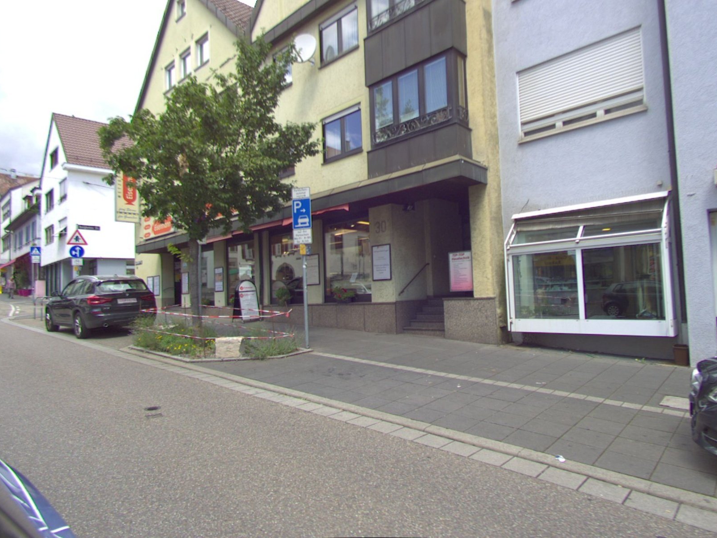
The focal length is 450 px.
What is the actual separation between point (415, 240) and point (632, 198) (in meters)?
5.25

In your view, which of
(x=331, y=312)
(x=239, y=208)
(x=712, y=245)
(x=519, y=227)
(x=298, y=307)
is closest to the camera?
(x=712, y=245)

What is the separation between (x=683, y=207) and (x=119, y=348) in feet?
40.0

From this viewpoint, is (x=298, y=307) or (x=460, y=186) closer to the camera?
(x=460, y=186)

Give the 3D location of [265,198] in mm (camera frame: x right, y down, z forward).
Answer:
(-2154, -1605, 10540)

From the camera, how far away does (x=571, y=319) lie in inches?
320

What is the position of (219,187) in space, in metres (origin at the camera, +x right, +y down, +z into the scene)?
(-2.81, -1.61, 9.22)

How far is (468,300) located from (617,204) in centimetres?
417

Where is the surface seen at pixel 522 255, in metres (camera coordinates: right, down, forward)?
(3.22, -0.25, 8.64)

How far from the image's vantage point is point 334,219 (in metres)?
12.4

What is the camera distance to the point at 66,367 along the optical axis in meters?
8.65

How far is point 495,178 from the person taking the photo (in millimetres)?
9265

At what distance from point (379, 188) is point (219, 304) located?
9.29 metres

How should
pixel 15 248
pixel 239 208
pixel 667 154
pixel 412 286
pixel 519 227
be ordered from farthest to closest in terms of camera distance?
pixel 15 248, pixel 412 286, pixel 239 208, pixel 519 227, pixel 667 154

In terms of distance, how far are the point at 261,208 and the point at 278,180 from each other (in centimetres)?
211

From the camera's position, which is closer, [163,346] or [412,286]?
[163,346]

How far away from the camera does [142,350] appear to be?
10.0m

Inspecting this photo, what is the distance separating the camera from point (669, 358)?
725 cm

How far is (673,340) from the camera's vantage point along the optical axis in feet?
23.7

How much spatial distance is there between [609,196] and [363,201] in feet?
16.4

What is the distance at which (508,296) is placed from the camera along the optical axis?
9.27 metres

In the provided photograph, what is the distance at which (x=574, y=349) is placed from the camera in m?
8.38

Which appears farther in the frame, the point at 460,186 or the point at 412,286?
the point at 412,286
